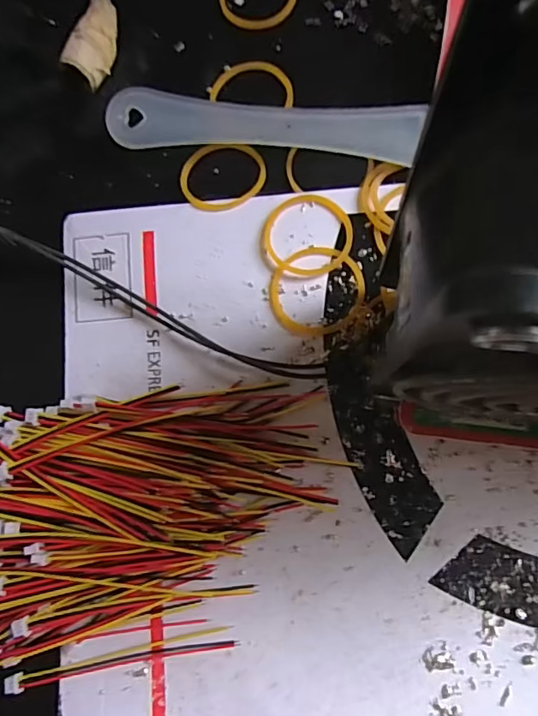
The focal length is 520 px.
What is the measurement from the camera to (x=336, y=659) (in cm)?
14.7

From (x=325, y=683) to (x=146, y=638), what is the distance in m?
0.056

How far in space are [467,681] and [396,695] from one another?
0.021 metres

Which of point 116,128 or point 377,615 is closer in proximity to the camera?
point 377,615

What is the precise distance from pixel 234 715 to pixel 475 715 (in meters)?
0.071

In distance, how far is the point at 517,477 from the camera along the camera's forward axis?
0.154 m

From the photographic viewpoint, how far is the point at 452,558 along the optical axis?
0.498 feet

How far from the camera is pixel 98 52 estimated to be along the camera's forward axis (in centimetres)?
19.5

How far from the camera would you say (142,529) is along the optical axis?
0.151 meters

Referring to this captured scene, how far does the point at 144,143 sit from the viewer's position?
19.1 centimetres

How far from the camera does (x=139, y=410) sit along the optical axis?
6.53 inches

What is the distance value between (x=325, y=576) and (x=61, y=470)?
0.087 metres

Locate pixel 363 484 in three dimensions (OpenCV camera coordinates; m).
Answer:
(0.030, 0.040, 0.160)

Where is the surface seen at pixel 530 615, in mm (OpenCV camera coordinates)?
(78, 77, 146)

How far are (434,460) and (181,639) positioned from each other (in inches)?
3.80

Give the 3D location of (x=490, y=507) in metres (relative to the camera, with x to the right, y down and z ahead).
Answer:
(0.068, 0.046, 0.153)

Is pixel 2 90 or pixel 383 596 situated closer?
pixel 383 596

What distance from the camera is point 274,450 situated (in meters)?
0.160

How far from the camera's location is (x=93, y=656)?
0.157 metres

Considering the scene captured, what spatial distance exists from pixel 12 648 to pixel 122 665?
3.4cm

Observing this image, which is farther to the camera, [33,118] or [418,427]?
[33,118]
